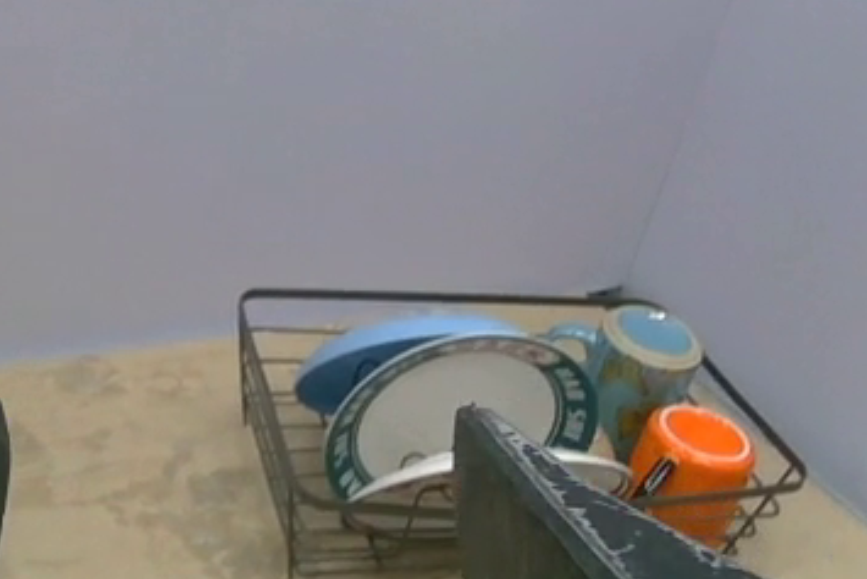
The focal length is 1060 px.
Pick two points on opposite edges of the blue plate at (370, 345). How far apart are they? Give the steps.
Physical size ≈ 15.3 cm
Edges: (296, 390), (474, 316)
Size in the image = √((474 - 296)² + (390 - 316)²) = 193 px
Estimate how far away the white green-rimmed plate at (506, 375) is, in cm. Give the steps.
Physical size ≈ 18.9 cm
Edges: (328, 432), (586, 378)
Size in the image = √((586 - 328)² + (432 - 378)²) = 264 px
Depth = focal length · physical size / size in the image = 1060 · 18.9 / 264 = 75.9 cm
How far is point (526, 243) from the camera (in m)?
1.147
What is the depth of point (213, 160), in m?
0.922
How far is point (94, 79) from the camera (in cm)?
83.5
